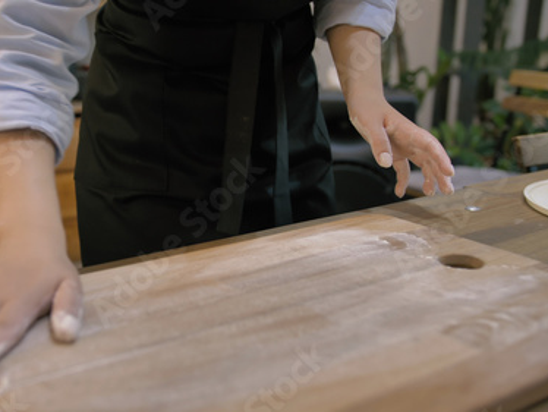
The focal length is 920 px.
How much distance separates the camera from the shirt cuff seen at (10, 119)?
0.988 m
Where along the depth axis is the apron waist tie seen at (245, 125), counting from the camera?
1.227 m
